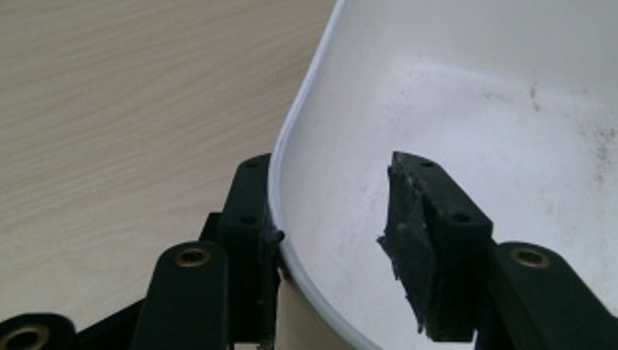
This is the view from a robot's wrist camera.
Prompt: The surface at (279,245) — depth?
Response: Roughly 3.5 in from the viewpoint.

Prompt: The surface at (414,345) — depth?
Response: Roughly 8.0 in from the viewpoint.

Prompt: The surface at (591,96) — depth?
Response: Roughly 11.3 in from the viewpoint.

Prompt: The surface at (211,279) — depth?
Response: Roughly 2.6 in from the viewpoint.

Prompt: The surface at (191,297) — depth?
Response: Roughly 2.5 in from the viewpoint.

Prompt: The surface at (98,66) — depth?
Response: Roughly 12.2 in from the viewpoint.

